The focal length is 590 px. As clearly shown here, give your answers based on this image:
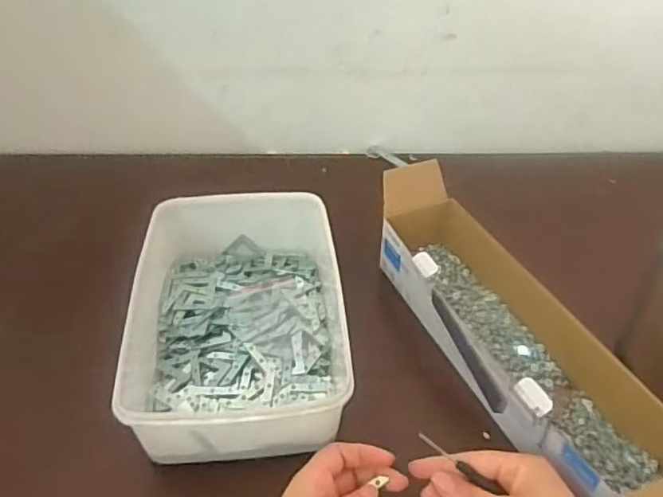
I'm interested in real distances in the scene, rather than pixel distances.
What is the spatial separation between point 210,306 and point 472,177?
47.4cm

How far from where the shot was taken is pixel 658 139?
2.945 feet

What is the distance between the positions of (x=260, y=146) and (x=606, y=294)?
53.8 centimetres

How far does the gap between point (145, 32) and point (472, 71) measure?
443 mm

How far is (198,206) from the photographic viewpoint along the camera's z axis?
1.993ft

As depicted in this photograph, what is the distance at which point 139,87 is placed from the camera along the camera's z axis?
33.30 inches

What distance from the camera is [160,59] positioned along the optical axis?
80.4 centimetres

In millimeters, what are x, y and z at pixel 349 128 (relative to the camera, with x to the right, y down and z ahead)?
(26, -174, 852)

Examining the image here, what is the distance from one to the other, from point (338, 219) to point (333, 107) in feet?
0.520

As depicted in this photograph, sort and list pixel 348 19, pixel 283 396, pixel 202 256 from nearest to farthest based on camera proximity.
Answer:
pixel 283 396 → pixel 202 256 → pixel 348 19

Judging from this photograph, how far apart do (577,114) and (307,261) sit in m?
0.501

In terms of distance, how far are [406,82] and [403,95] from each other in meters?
0.018

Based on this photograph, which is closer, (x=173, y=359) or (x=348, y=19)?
(x=173, y=359)

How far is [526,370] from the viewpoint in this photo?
1.728ft

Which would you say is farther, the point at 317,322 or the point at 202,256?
the point at 202,256

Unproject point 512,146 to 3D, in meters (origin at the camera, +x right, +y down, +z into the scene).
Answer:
(0.270, -0.152, 0.873)

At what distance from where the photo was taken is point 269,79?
2.620 feet

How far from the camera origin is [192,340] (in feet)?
1.771

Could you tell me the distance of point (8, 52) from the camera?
32.07 inches

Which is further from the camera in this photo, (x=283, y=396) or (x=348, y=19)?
(x=348, y=19)

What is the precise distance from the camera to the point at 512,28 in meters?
0.777

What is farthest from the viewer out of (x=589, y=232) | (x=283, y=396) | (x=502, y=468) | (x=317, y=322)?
(x=589, y=232)

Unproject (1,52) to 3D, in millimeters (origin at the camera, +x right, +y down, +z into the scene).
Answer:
(-458, -271, 814)
